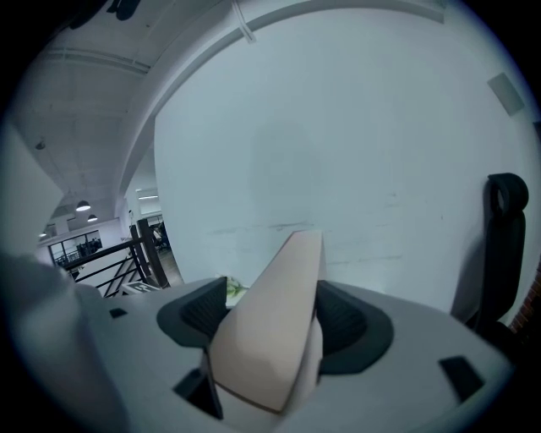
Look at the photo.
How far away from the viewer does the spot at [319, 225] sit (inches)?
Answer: approx. 16.0 inches
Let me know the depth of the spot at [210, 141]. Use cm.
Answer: approx. 51.8 centimeters
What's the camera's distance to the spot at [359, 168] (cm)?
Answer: approx. 32.5 centimeters
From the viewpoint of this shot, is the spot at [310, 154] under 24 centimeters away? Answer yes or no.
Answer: no
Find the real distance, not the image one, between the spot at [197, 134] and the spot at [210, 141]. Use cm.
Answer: approx. 13.0 centimeters
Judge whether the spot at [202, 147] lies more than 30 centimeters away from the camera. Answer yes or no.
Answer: yes
